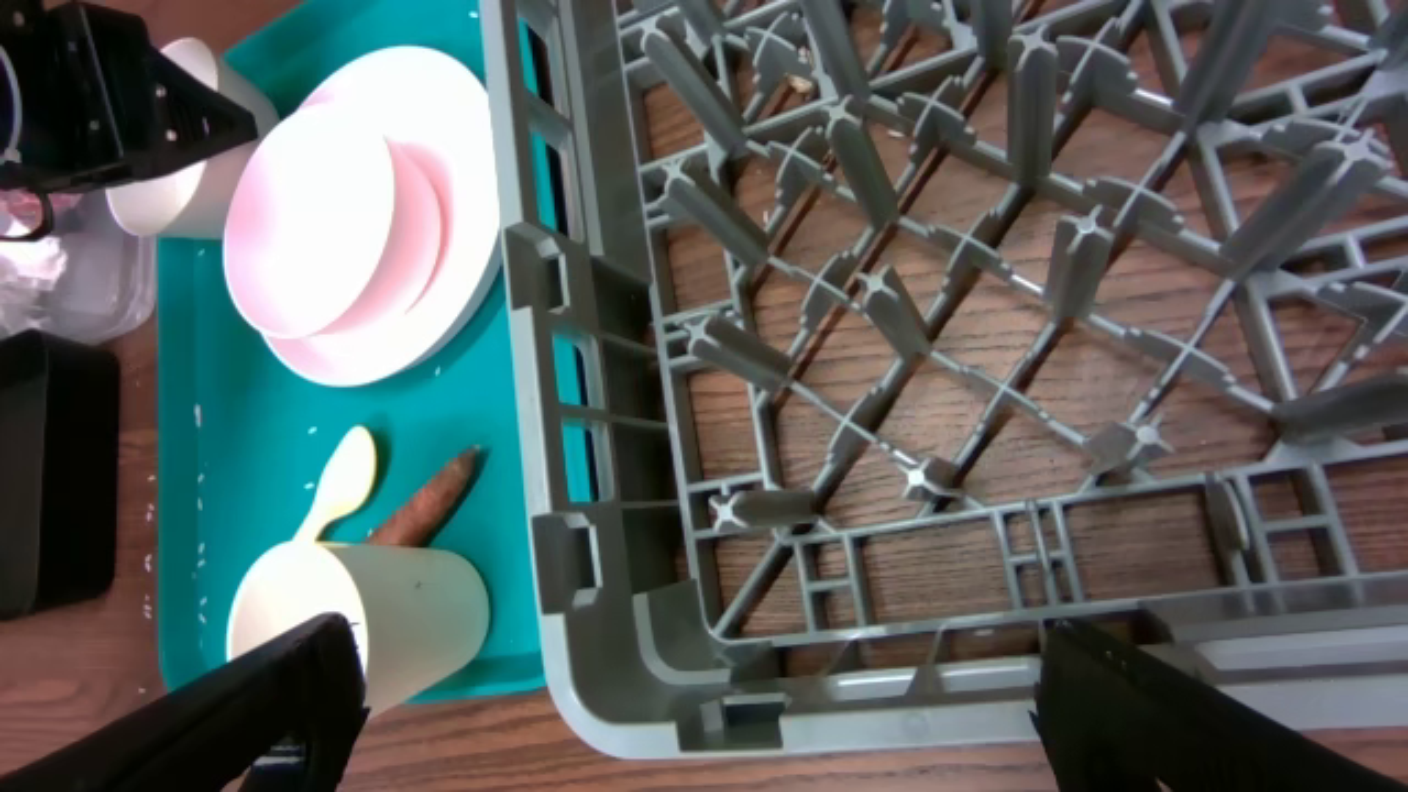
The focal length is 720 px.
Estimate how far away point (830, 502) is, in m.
0.272
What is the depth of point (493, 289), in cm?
35.8
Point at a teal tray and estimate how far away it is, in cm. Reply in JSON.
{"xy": [236, 463], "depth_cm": 42.5}
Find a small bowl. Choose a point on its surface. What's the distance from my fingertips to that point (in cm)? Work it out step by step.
Where the fingertips would meet: pixel (696, 654), depth ≈ 9.5 cm
Small bowl: pixel (335, 210), depth ≈ 34.4 cm
Ahead = object depth - fingertip depth = 34.4 - 9.5 = 24.9 cm
Right of the fingertips ≈ -17.5 cm
Down from the fingertips ≈ -12.3 cm
Total distance = sqrt(ahead^2 + right^2 + down^2) = sqrt(24.9^2 + (-17.5)^2 + (-12.3)^2) = 32.8 cm
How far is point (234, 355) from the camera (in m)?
0.439
